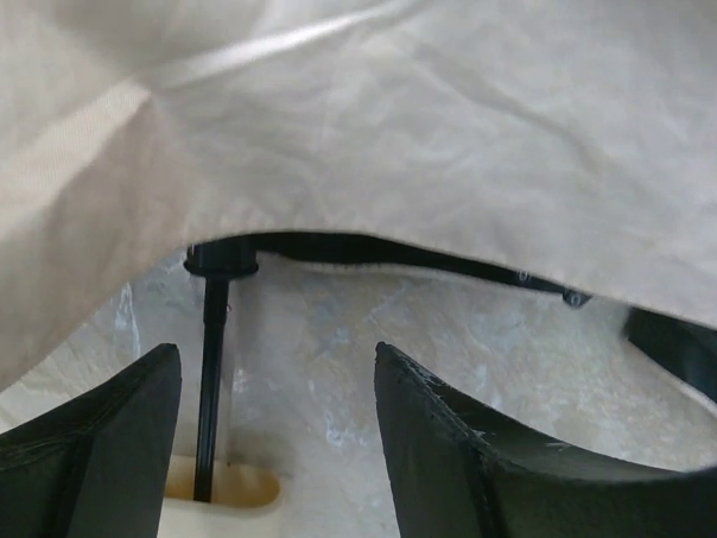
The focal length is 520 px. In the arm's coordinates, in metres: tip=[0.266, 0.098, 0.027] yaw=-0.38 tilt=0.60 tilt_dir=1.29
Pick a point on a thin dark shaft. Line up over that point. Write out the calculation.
Thin dark shaft: at (215, 297)
Where the gripper would land: (281, 358)
Error right in the image ≈ -0.019 m
Error up in the image ≈ 0.024 m
Image right, in the arm's axes = (cos(yaw), sin(yaw)) = (cos(-0.38), sin(-0.38)) = (0.929, -0.371)
Image up, in the arm's axes = (-sin(yaw), cos(yaw)) = (0.371, 0.929)
Move = error right × image right + error up × image up = -0.019 × (0.929, -0.371) + 0.024 × (0.371, 0.929) = (-0.009, 0.029) m
New position = tip + move = (0.266, 0.098) + (-0.009, 0.029) = (0.257, 0.127) m
Length of the move = √((-0.009)² + 0.029²) = 0.030 m
Lined up already (within 0.02 m)? 0.030 ≥ 0.02, so no
